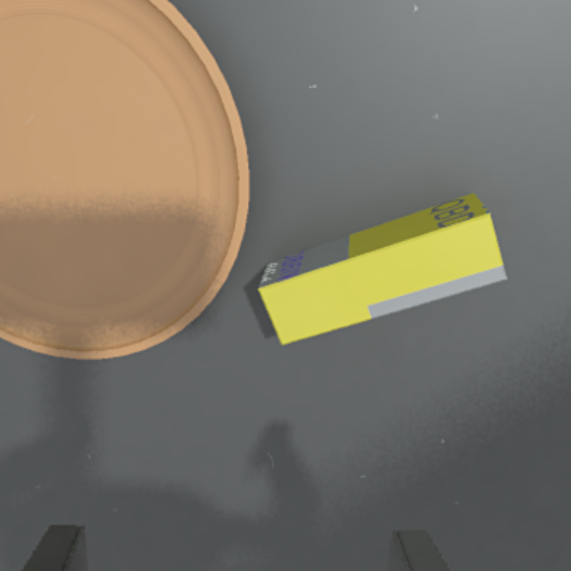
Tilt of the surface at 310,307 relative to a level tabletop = 0°
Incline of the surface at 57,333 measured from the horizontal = 27°
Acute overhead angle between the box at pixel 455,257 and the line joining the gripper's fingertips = 23°
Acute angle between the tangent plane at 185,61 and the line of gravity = 65°
